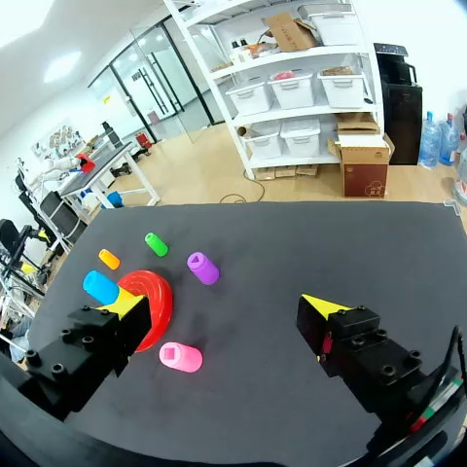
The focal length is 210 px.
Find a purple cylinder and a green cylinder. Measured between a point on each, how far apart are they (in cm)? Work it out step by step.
Purple cylinder: at (199, 263), depth ≈ 31.4 cm
Green cylinder: at (159, 247), depth ≈ 41.6 cm
Gap in the image plane ≈ 10.4 cm
Depth gap = 41.6 − 31.4 = 10.2 cm
Distance = √(gap in the image plane² + depth gap²) = √(10.4² + 10.2²) = 14.6 cm
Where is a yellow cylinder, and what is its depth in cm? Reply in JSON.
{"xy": [107, 257], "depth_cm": 45.3}
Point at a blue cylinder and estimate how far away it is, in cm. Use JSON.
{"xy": [98, 286], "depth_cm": 27.5}
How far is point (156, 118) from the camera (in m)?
3.854
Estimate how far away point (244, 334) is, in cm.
26.1
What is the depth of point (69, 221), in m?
1.712
